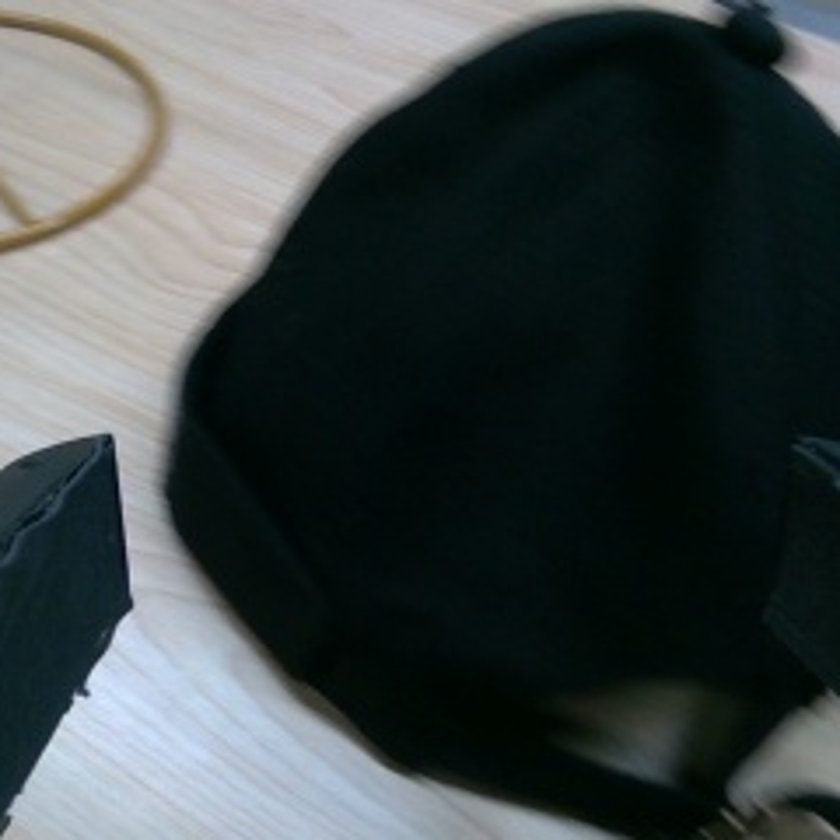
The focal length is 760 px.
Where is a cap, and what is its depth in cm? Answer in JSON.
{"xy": [586, 369], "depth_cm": 13.6}
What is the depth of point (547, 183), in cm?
14.2
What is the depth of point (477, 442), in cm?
14.2
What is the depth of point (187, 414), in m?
0.164
